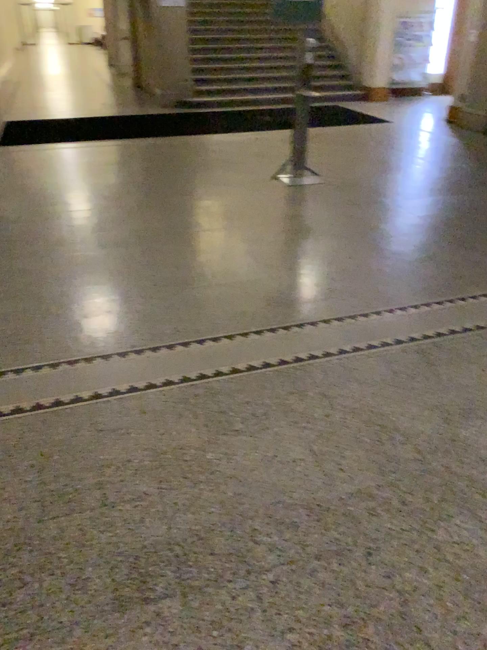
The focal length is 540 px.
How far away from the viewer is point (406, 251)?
153 inches

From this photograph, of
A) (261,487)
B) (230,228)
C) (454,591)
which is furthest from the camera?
(230,228)

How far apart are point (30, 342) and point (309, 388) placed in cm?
145

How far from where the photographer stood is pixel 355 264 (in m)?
3.70

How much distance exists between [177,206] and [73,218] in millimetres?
904

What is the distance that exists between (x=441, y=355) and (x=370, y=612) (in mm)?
1491

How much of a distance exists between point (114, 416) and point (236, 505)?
0.71 metres

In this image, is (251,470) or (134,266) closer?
(251,470)

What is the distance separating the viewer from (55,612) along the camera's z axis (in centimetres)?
153

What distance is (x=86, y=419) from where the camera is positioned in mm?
2262

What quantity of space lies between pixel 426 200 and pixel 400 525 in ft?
12.1

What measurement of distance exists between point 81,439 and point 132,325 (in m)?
0.93

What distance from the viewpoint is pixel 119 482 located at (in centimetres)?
195

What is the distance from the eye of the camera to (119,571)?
164 centimetres

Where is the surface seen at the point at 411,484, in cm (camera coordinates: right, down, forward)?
(61, 61, 195)

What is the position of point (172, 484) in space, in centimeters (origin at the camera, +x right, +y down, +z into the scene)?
(-25, 60, 195)

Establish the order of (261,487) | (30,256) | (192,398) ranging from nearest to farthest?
1. (261,487)
2. (192,398)
3. (30,256)

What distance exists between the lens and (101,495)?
1898 millimetres

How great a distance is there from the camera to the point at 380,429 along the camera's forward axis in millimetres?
2209

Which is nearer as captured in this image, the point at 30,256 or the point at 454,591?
the point at 454,591

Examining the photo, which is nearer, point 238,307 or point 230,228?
point 238,307

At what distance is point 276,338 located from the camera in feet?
9.41

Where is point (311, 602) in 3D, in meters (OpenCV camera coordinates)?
(0.20, 0.82, 1.55)
